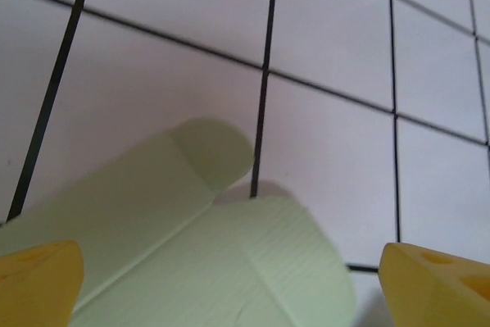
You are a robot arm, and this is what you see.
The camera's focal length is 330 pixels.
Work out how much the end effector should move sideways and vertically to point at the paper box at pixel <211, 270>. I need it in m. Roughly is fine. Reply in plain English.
Translate 0.01 m left and 0.05 m down.
